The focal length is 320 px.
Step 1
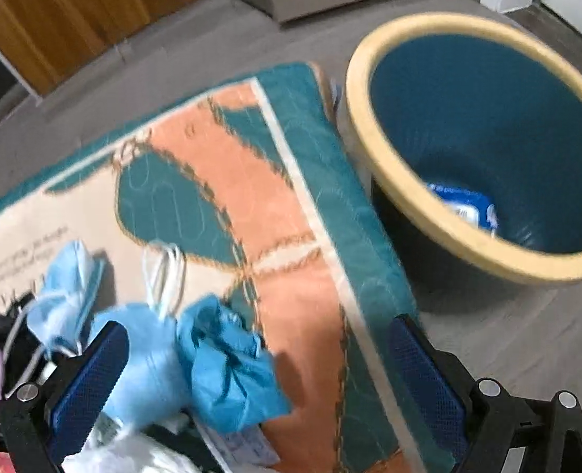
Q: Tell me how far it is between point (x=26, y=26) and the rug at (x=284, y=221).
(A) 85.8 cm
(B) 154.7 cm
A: (A)
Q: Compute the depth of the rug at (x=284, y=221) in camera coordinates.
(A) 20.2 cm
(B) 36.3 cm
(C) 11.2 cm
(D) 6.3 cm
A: (A)
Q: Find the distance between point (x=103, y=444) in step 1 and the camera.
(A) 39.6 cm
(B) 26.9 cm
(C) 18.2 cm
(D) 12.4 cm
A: (D)
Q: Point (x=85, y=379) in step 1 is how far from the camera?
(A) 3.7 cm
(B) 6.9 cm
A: (B)
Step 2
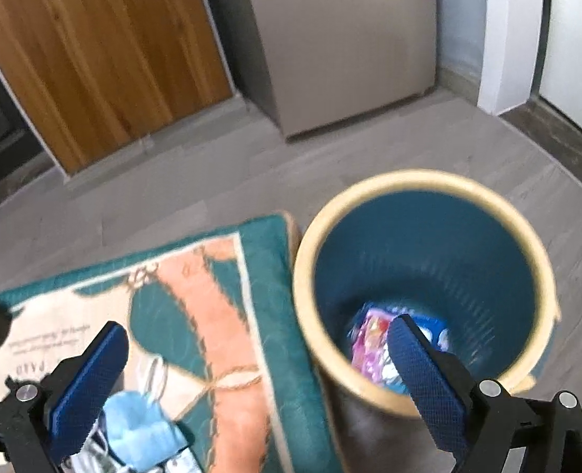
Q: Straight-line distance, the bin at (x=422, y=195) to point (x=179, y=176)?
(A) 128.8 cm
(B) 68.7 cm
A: (B)
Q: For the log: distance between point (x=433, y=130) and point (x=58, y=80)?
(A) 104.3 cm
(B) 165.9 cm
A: (A)
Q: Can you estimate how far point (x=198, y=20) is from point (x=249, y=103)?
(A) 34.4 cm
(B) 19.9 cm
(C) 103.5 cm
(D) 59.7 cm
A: (A)
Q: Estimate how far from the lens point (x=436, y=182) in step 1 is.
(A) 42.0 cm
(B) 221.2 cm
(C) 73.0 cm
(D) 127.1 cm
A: (A)
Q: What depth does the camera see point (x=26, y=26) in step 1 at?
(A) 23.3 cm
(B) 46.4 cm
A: (B)
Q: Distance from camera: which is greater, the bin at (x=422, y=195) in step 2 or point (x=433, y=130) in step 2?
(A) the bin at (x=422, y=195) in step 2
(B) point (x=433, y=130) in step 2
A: (B)
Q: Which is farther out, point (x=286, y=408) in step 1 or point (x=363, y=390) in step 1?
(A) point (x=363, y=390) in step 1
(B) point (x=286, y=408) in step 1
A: (A)
